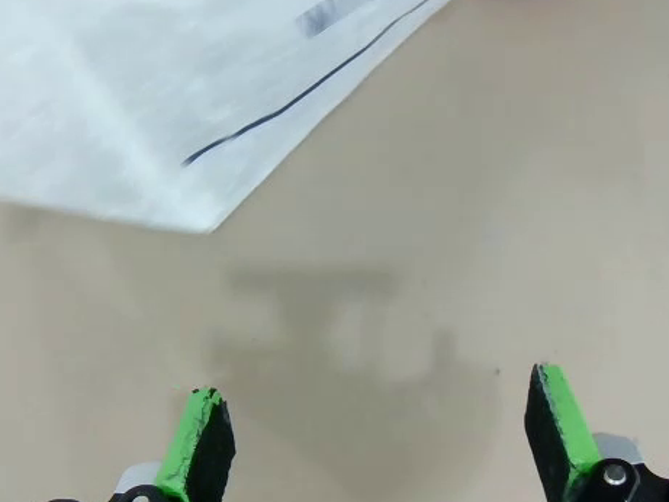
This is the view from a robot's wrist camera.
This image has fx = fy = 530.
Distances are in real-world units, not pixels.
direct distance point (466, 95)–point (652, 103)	0.134 m
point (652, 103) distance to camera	0.289 m
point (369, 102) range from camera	0.270 m
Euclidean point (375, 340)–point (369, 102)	0.123 m
